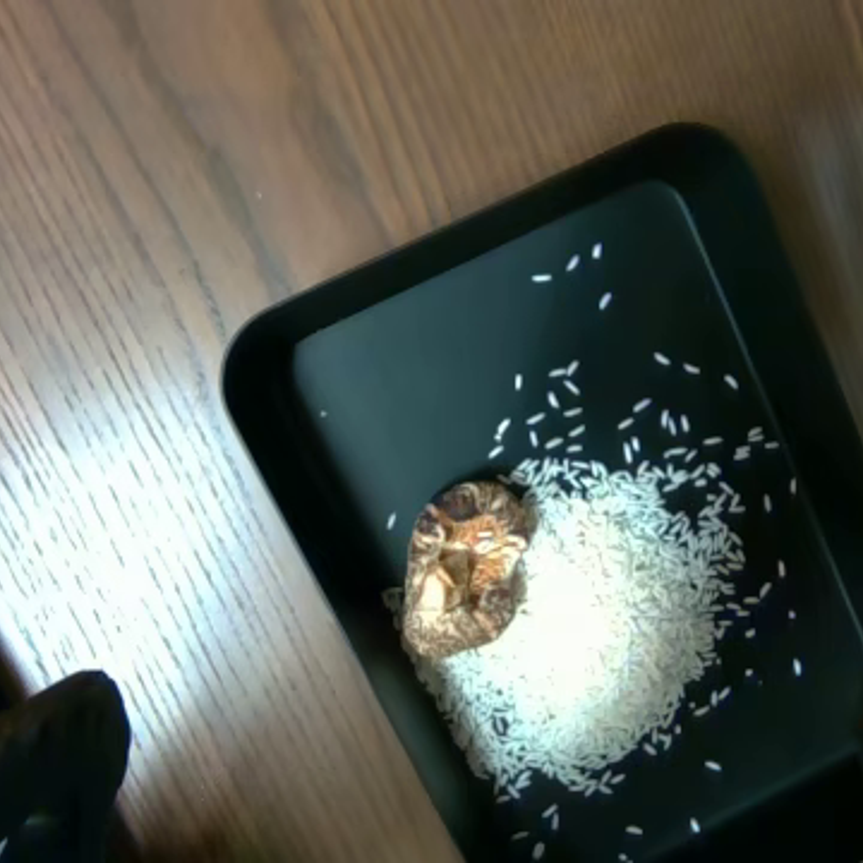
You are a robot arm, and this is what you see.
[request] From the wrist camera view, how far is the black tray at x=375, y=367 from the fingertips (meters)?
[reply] 0.202
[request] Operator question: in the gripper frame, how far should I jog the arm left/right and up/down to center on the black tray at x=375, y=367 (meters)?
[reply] left: 0.043; down: 0.032
